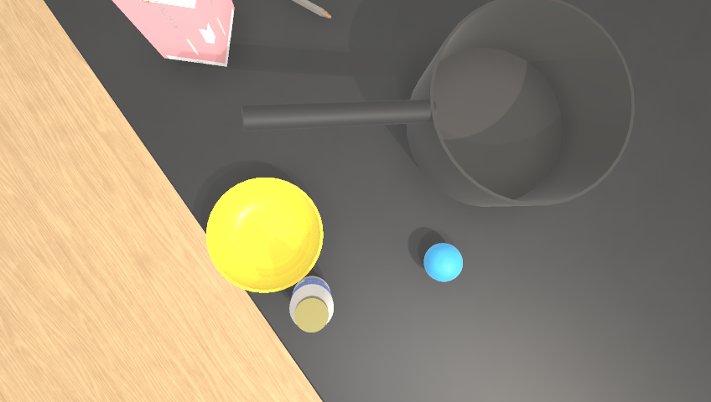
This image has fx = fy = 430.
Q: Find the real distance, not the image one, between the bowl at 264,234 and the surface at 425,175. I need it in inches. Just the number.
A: 7.7
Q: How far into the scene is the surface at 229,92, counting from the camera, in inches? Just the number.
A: 19.3
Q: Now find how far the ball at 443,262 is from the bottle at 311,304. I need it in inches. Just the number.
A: 6.2
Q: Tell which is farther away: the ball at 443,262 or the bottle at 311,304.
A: ball
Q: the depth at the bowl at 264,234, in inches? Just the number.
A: 19.0
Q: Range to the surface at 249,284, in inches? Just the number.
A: 18.0
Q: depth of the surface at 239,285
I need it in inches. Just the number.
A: 17.7
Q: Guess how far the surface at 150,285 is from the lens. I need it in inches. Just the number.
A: 51.0
